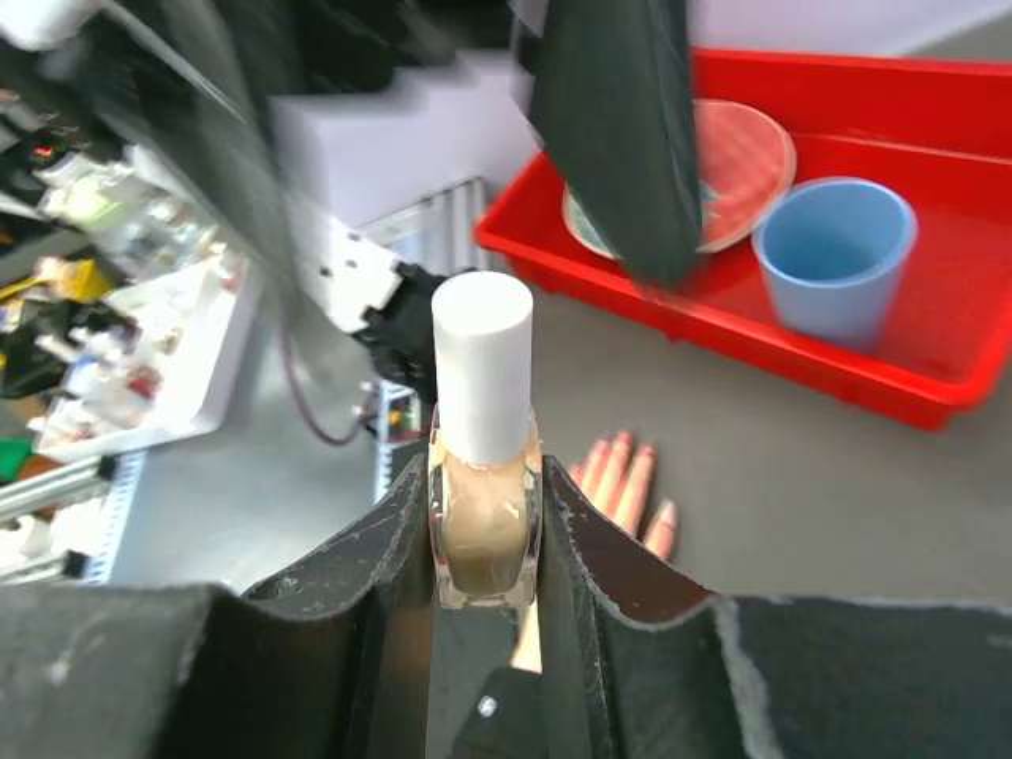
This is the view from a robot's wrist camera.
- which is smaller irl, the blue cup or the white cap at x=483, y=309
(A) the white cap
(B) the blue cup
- A
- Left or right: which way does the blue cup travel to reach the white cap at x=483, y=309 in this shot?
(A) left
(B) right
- A
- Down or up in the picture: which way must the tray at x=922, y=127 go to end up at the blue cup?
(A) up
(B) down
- B
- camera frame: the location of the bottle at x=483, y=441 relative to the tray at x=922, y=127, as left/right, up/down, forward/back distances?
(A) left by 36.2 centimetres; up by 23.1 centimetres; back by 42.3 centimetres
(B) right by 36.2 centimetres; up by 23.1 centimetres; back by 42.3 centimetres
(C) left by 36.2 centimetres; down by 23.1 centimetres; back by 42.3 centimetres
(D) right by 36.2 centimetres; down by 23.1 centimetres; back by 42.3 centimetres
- C
